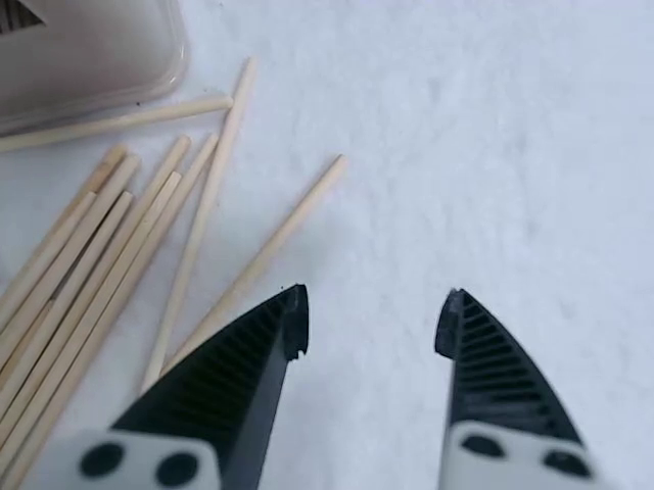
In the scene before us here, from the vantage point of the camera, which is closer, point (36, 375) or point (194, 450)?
point (194, 450)

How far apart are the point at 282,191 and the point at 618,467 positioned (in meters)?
0.184

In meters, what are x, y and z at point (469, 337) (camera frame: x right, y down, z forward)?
(0.035, 0.023, 0.109)

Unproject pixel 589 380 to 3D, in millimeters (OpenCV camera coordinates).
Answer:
(115, 61, 199)

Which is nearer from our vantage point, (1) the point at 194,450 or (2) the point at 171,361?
(1) the point at 194,450

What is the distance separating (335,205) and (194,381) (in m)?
0.123

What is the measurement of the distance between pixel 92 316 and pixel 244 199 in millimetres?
78

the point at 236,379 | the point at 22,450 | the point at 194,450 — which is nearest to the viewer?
the point at 194,450

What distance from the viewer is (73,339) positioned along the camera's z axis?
18.7cm

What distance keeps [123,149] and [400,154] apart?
4.75 inches

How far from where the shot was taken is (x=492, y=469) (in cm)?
7.1

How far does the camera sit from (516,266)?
0.204 m

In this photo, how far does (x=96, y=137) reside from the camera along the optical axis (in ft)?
0.667

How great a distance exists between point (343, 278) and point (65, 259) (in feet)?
0.376

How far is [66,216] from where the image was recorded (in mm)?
195

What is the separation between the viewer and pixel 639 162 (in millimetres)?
211

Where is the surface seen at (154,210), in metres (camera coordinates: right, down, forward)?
(-0.070, -0.011, 0.197)

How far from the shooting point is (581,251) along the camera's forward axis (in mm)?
206

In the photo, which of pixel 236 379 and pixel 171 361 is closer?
pixel 236 379

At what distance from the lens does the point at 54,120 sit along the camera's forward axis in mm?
199

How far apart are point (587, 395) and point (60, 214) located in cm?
23.7

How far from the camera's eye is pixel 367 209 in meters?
0.205

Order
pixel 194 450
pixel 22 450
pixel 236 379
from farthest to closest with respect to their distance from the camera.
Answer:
pixel 22 450, pixel 236 379, pixel 194 450
